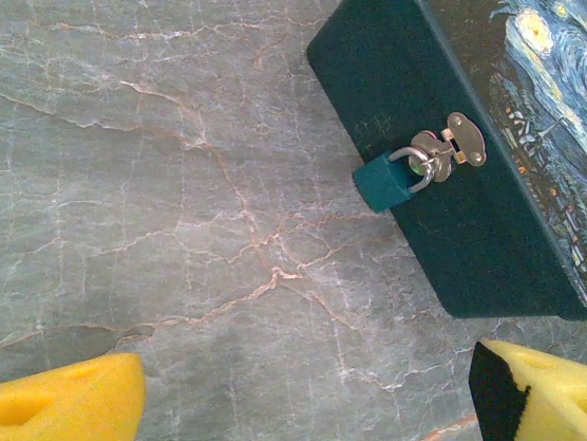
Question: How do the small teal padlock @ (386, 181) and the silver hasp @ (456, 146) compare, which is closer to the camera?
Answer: The silver hasp

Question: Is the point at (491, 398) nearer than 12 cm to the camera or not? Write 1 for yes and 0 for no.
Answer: 1

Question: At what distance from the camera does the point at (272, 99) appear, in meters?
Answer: Approximately 0.201 m

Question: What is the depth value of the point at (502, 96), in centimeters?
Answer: Approximately 15.6 cm

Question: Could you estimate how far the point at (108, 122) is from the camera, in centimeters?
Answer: Approximately 16.7 cm

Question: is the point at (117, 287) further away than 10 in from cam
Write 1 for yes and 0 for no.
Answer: 0

